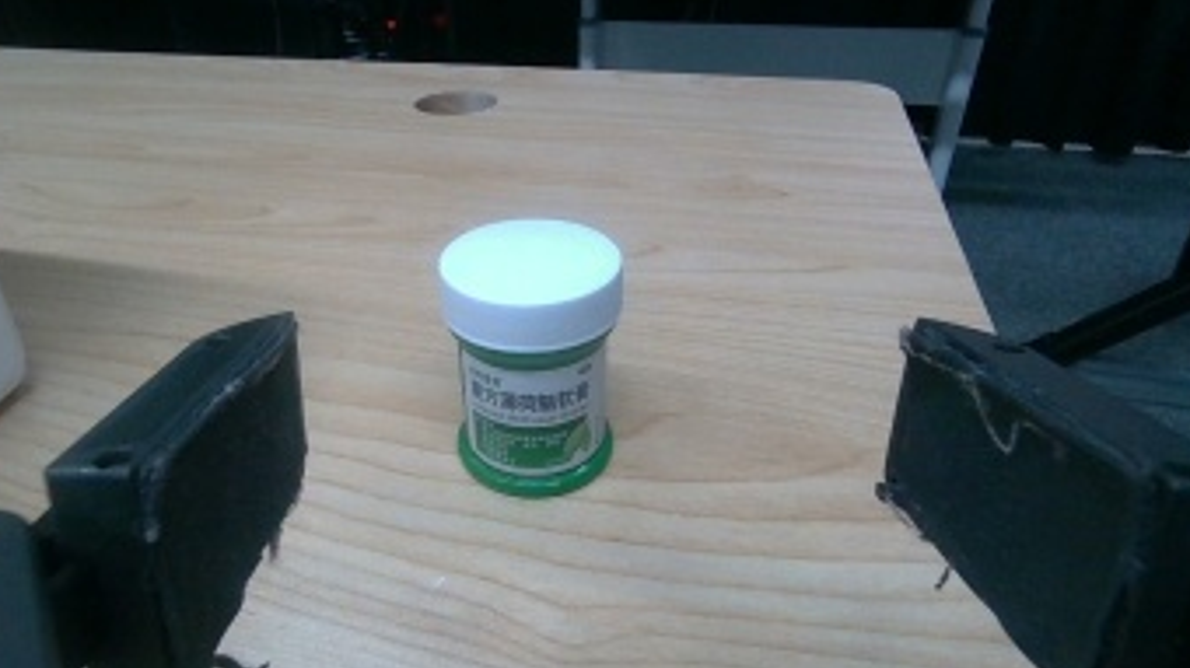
Question: How wide do my fingers need to spread to hold the small jar? Round it. Write numbers in words.
Answer: three centimetres

Question: Can you tell how far the small jar is from the camera? Round it. Write numbers in words.
Answer: sixteen centimetres

Question: Give an estimate of the overall length of the small jar. Round it. Write numbers in words.
Answer: six centimetres

